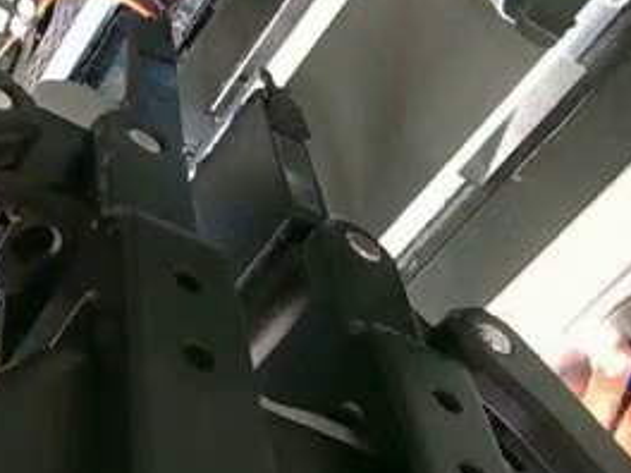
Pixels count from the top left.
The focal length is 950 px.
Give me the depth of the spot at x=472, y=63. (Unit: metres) roughly 0.249 m
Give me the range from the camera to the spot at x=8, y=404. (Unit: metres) roughly 0.074 m
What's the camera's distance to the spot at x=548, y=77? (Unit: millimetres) roughly 192 mm
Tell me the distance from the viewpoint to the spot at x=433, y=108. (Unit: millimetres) roughly 261 mm
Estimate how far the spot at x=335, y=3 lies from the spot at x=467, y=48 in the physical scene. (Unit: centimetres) roughly 7.2 cm
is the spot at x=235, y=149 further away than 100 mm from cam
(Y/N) Y
